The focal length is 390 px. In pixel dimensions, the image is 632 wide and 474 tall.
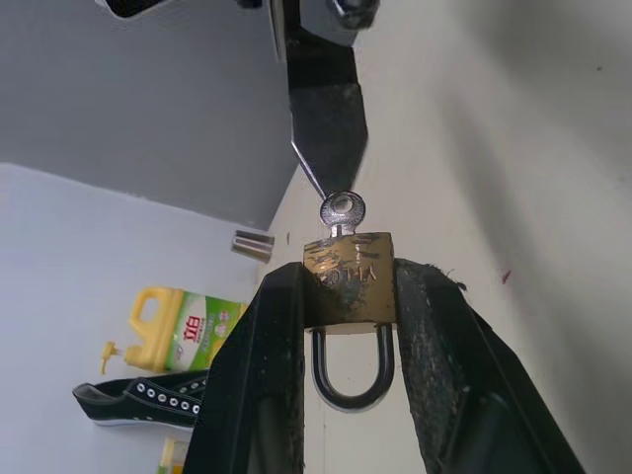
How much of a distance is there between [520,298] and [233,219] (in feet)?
2.406

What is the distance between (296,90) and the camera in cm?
12.4

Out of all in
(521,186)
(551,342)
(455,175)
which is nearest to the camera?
(551,342)

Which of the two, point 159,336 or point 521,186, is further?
point 159,336

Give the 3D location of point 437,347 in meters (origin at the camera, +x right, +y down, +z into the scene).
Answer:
(0.021, 0.019, 0.066)

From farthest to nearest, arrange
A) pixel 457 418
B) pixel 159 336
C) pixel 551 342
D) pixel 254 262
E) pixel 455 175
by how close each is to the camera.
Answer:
pixel 254 262
pixel 159 336
pixel 455 175
pixel 551 342
pixel 457 418

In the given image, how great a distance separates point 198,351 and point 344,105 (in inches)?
20.75

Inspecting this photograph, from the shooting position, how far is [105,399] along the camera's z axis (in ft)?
1.723

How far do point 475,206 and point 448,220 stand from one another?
22 millimetres

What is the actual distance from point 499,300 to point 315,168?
11.5 cm

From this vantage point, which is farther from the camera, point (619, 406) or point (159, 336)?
point (159, 336)

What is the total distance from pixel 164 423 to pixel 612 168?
0.552m

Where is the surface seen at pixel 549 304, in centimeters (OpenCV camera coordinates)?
(9.2, 2.6, 15.2)

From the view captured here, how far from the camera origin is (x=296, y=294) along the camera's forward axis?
8.1 cm

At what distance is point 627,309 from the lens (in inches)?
4.87

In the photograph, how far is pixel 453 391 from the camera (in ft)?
0.199

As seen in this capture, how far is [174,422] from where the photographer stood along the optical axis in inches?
20.06

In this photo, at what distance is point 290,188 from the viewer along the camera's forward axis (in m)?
0.693

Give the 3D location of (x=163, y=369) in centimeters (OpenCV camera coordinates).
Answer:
(-21.9, 18.8, 55.4)

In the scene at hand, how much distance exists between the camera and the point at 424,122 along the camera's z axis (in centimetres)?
29.0

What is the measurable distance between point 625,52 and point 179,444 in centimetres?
58.0

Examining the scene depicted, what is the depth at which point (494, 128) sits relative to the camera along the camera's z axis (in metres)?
0.212

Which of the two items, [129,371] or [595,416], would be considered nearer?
[595,416]
